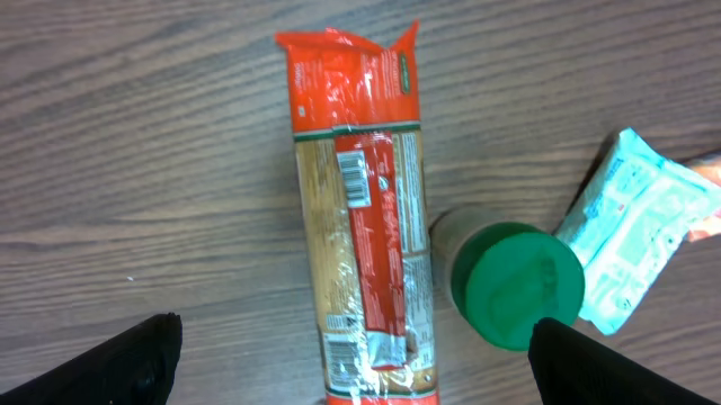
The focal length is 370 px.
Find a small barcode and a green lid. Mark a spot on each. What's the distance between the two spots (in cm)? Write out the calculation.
Small barcode: pixel (352, 159), depth ≈ 21.3 cm
Green lid: pixel (524, 281), depth ≈ 18.8 cm
Difference across the image ≈ 11.1 cm
Depth difference = 21.3 - 18.8 = 2.5 cm
Straight-line distance = √(difference across the image² + depth difference²) = √(11.1² + 2.5²) = 11.4 cm
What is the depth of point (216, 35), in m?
0.236
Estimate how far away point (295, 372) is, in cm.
27.6
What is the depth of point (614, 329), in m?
0.266
